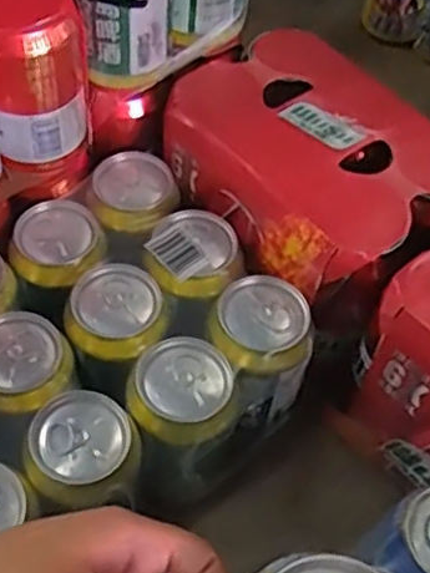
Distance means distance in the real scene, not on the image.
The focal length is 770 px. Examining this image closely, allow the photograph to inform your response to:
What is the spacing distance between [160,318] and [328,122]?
16.3 cm

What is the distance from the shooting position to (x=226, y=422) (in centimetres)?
42.7

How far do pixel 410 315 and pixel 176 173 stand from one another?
0.629 feet

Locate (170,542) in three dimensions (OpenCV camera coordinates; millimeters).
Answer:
(-16, 89, 265)

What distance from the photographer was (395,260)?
0.44m

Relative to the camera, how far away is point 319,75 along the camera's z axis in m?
0.52

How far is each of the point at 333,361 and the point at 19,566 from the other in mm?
317

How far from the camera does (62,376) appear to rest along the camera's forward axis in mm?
428

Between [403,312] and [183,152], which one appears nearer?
[403,312]

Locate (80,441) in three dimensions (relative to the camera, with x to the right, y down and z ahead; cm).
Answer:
(-7.2, 8.2, 40.2)

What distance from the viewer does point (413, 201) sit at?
46.8 cm

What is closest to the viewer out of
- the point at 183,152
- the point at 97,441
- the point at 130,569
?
the point at 130,569

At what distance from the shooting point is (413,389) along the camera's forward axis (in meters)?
0.44

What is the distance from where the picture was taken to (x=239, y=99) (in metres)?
0.50

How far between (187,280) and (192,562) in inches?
8.86

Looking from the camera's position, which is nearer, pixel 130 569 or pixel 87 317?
pixel 130 569

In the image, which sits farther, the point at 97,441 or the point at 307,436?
the point at 307,436

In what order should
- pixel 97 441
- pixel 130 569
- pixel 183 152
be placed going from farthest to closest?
pixel 183 152 > pixel 97 441 > pixel 130 569

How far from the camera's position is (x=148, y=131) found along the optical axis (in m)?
0.54

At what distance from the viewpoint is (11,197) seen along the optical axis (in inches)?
19.69

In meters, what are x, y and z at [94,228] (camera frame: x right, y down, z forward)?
(-0.078, -0.037, 0.490)

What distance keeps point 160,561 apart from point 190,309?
243 millimetres

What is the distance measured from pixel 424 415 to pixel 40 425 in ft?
0.70
